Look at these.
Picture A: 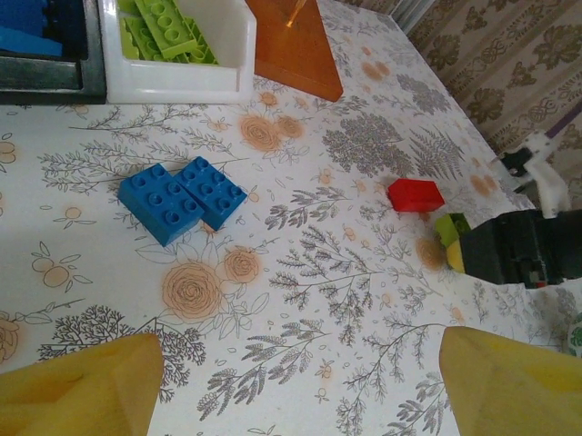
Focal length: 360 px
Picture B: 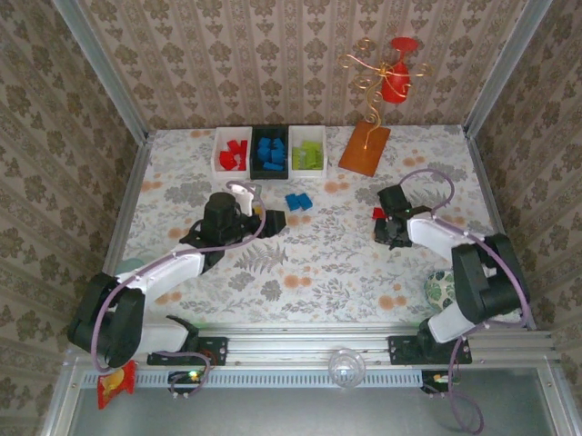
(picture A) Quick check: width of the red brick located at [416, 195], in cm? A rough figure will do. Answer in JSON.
{"result_cm": 4}
